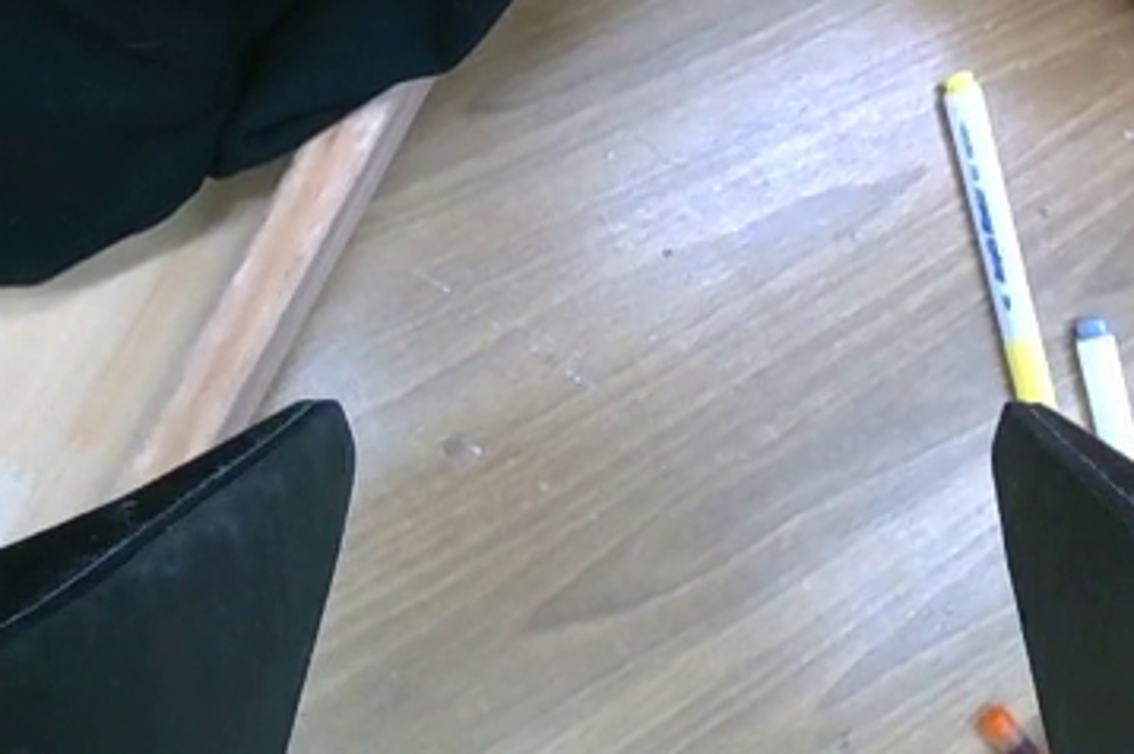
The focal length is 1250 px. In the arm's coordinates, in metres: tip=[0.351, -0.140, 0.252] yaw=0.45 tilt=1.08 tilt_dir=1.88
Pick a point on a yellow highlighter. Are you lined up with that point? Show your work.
Yellow highlighter: at (961, 93)
Going straight down, the gripper lands at: (496, 474)
Gap right in the picture ≈ 0.150 m
Gap up in the picture ≈ 0.129 m
Picture right, in the arm's axes = (cos(yaw), sin(yaw)) = (cos(0.45), sin(0.45)) = (0.900, 0.435)
Picture up, in the arm's axes = (-sin(yaw), cos(yaw)) = (-0.435, 0.900)
Move = gap right · picture right + gap up · picture up = 0.150 · (0.900, 0.435) + 0.129 · (-0.435, 0.900) = (0.079, 0.181) m
New position = tip + move = (0.351, -0.140) + (0.079, 0.181) = (0.430, 0.041) m
Length of the move = √(0.079² + 0.181²) = 0.197 m
Lined up (within 0.02 m)? 0.197 ≥ 0.02, so no
